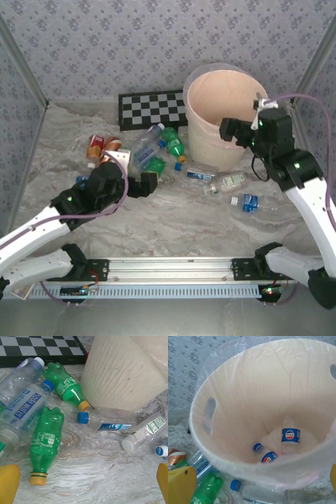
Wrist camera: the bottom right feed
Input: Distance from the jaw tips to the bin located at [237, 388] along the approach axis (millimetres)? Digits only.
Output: 265
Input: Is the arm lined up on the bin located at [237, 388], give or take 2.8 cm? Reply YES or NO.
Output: NO
